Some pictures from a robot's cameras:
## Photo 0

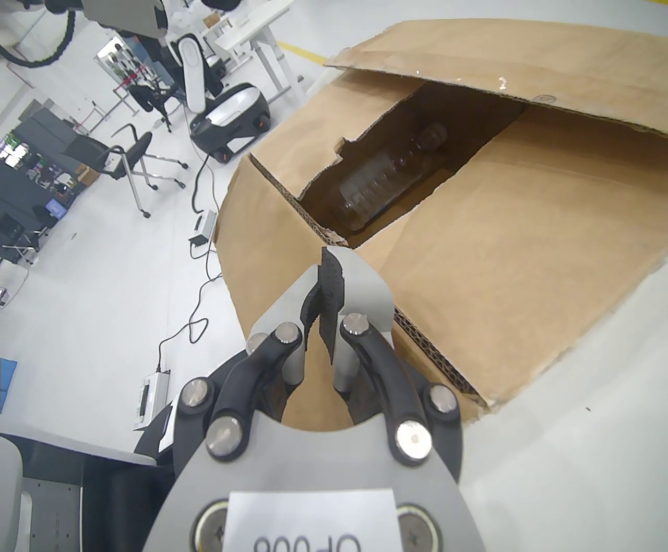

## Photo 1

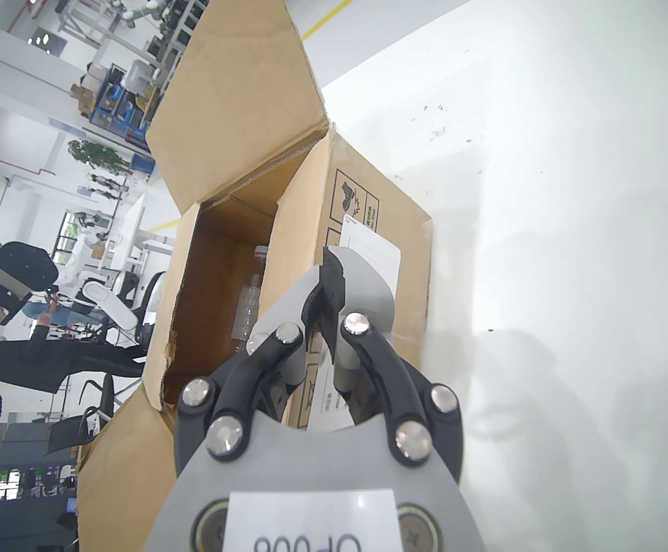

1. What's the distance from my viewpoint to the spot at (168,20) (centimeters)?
343.1 centimeters
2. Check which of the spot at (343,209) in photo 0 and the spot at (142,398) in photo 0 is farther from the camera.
the spot at (142,398) in photo 0
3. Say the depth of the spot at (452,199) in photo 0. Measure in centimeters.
15.4 centimeters
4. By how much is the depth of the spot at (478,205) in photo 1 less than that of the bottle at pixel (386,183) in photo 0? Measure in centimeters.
11.3 centimeters
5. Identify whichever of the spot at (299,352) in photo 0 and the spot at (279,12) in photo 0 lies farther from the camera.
the spot at (279,12) in photo 0
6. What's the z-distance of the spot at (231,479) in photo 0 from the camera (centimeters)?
5.0 centimeters
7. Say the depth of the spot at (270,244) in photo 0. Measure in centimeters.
19.5 centimeters
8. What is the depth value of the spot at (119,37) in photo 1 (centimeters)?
360.5 centimeters
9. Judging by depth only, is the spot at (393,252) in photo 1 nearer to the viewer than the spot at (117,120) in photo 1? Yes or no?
yes
